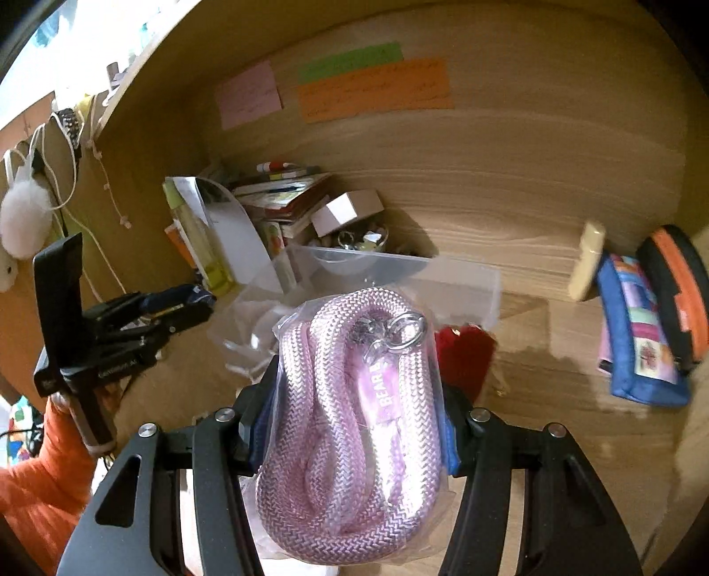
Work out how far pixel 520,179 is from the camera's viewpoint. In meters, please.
around 0.253 meters
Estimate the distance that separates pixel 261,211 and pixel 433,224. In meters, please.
around 0.226 meters
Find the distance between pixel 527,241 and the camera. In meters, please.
around 0.296 meters
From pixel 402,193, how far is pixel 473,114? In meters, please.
around 0.147 meters
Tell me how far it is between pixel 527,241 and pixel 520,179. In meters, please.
around 0.084 meters
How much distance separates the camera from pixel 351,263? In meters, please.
around 0.320 meters
